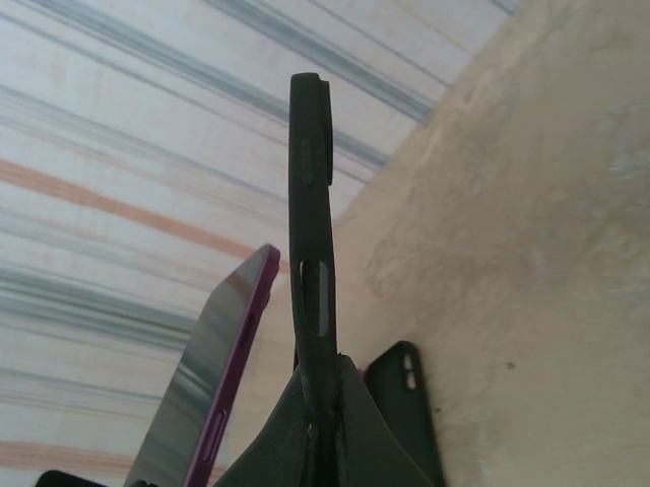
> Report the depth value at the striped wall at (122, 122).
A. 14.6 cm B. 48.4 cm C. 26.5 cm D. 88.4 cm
B
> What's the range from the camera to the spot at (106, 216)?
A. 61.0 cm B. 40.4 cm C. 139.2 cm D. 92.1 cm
A
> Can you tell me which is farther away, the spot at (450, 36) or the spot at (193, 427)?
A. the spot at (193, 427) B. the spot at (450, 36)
B
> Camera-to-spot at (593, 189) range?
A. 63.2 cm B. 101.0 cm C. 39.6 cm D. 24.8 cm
D
